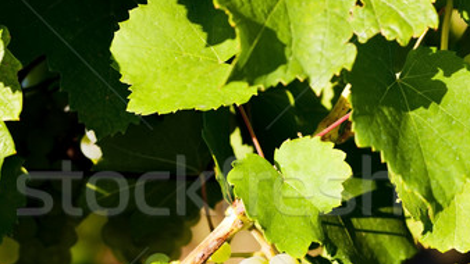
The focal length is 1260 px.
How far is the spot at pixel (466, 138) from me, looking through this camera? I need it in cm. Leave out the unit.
52.7
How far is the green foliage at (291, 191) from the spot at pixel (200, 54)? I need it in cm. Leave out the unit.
7.7
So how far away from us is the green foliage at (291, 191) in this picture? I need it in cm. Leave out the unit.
53.7
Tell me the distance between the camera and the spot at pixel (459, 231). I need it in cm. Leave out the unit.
57.3
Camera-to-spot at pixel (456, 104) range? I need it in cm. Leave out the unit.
53.1
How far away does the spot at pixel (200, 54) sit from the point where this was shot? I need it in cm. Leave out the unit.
56.5
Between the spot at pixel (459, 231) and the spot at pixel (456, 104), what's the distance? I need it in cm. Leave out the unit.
6.9
